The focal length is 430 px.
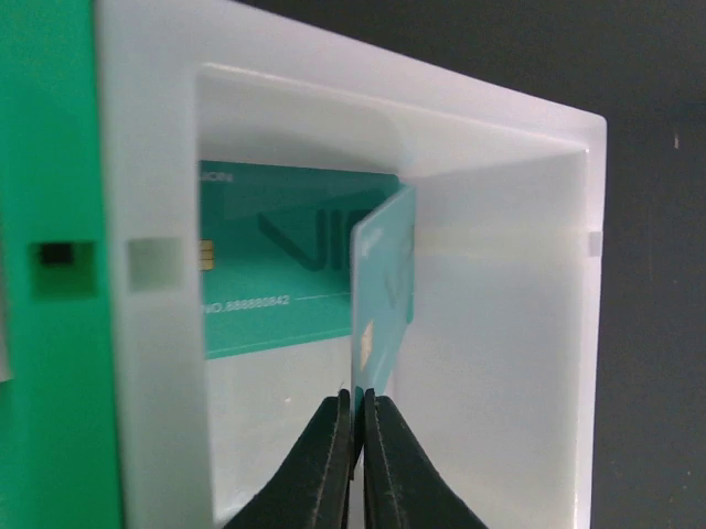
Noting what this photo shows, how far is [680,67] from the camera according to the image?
32.3cm

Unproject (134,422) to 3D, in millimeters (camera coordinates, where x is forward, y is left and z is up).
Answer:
(55, 28, -20)

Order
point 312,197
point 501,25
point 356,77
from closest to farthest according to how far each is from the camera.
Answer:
1. point 356,77
2. point 312,197
3. point 501,25

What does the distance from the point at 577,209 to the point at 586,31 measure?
192mm

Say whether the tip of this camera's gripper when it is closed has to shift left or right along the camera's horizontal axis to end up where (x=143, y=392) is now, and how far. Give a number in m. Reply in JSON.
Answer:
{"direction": "left", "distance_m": 0.028}

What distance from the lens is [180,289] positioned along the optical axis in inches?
2.23

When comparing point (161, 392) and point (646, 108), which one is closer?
point (161, 392)

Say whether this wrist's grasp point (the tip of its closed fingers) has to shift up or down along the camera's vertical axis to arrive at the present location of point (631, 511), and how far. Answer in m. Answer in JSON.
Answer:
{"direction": "down", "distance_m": 0.151}

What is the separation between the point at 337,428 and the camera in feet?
0.250

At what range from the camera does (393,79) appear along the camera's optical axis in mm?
75

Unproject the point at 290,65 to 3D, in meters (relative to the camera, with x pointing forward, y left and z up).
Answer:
(0.064, 0.009, 0.030)

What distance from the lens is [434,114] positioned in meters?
0.083

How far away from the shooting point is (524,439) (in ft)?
0.442

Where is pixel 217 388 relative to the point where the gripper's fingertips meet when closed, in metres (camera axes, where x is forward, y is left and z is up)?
(0.040, 0.043, -0.005)

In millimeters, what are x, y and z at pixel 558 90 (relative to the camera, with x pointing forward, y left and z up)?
(236, -113, 97)

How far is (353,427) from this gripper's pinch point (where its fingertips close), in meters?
0.015

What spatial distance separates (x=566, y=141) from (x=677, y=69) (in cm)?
30.9

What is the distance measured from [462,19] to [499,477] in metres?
0.187

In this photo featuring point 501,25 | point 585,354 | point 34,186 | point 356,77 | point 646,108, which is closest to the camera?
point 34,186

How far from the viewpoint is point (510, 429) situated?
0.456ft

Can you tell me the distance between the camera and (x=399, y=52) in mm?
173

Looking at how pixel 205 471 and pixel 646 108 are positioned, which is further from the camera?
pixel 646 108

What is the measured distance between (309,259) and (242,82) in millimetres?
89

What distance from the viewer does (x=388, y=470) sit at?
0.062 metres

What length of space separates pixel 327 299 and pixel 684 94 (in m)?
0.351

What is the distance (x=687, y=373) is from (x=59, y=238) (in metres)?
0.464
